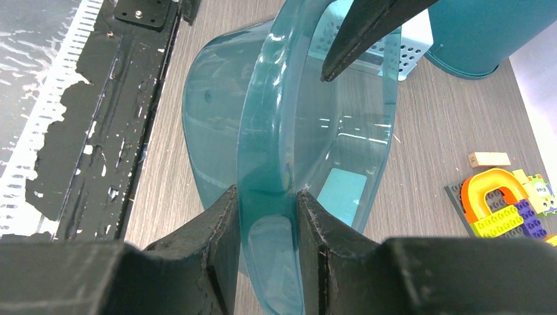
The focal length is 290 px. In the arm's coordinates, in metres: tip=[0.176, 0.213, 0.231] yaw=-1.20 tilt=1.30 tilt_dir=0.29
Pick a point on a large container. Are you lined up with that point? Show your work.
Large container: at (289, 132)
Spot straight below the gripper: (269, 195)
Gap right in the picture ≈ -0.002 m
Gap up in the picture ≈ 0.017 m
Picture right, in the arm's axes = (cos(yaw), sin(yaw)) = (cos(-1.20), sin(-1.20)) = (0.362, -0.932)
Picture up, in the arm's axes = (-sin(yaw), cos(yaw)) = (0.932, 0.362)
Move = gap right * picture right + gap up * picture up = -0.002 * (0.362, -0.932) + 0.017 * (0.932, 0.362) = (0.015, 0.008) m
Goal = tip + move = (0.176, 0.213) + (0.015, 0.008) = (0.191, 0.221) m
Distance to move = sqrt(0.015^2 + 0.008^2) = 0.017 m
Lined up (within 0.02 m)? 0.017 < 0.02, so yes
